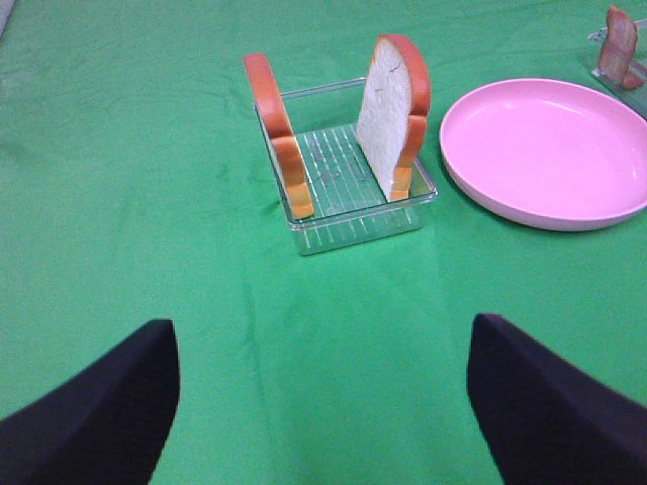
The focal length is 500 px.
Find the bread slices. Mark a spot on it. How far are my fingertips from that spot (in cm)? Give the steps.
Where the fingertips would meet: pixel (321, 351), depth ~ 12.1 cm
Bread slices: pixel (396, 111), depth ~ 42.7 cm
Ahead = object depth - fingertip depth = 42.7 - 12.1 = 30.6 cm
Right of the fingertips ~ 6.4 cm
Down from the fingertips ~ -12.5 cm
Distance = sqrt(ahead**2 + right**2 + down**2) = sqrt(30.6**2 + 6.4**2 + (-12.5)**2) = 33.7 cm
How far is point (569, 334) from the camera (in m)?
0.389
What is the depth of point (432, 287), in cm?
42.2
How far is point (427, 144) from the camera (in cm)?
54.2
